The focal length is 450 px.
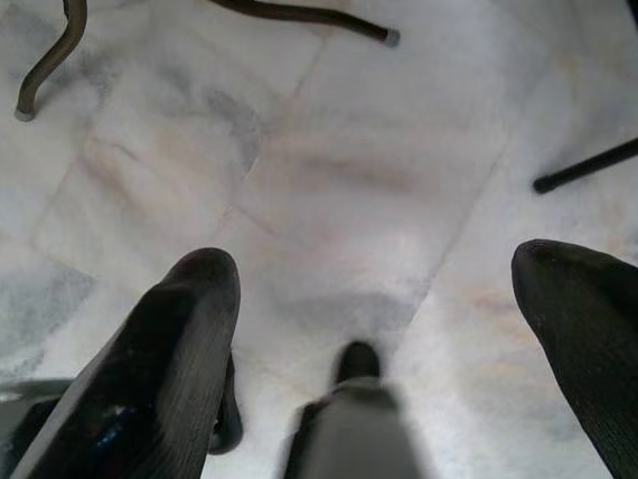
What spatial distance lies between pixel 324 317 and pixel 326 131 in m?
0.28

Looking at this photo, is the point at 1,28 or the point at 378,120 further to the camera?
the point at 1,28

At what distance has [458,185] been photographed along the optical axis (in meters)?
0.66

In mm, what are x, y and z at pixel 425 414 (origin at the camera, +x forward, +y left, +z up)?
(632, -149, -245)

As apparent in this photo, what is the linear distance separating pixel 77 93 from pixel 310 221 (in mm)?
452

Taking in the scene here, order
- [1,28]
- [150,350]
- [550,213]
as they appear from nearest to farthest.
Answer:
[150,350] → [550,213] → [1,28]

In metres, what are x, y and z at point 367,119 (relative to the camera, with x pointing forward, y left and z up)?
(0.688, -0.075, 0.184)

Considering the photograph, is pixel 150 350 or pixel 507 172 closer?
pixel 150 350

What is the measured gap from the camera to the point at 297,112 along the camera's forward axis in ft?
2.31

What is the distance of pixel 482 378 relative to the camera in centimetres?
62.9

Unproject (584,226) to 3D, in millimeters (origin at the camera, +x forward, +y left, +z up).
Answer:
(635, -380, 18)

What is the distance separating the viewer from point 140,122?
28.88 inches

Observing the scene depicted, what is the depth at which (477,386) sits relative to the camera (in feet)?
2.06

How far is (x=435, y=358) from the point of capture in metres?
0.64

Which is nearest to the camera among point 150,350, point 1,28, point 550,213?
point 150,350

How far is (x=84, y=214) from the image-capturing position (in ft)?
2.39

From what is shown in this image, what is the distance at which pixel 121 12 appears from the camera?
766 millimetres

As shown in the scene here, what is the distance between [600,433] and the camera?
0.243 ft

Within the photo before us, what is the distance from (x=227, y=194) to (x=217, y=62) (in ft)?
0.72

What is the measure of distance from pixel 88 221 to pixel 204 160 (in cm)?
20.8

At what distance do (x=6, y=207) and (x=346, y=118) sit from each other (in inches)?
22.51

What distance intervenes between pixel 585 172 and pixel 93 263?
0.73 m

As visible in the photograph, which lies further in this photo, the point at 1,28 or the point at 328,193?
the point at 1,28
